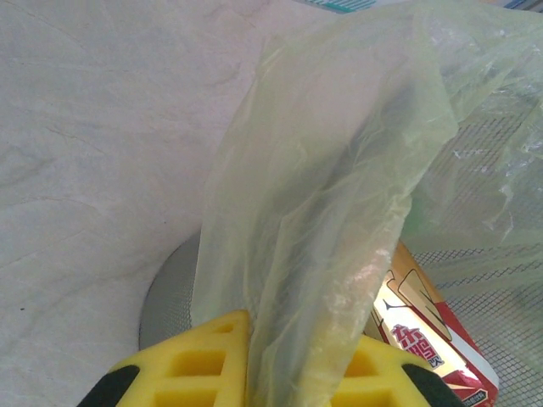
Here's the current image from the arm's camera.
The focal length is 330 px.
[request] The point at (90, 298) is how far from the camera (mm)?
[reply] 288 mm
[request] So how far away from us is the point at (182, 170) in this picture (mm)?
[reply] 354 mm
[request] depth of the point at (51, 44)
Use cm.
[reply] 31.1 cm
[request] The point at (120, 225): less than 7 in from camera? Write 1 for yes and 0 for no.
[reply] 0
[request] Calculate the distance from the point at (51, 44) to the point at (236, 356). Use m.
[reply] 0.363 m
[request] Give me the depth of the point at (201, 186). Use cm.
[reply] 36.1 cm
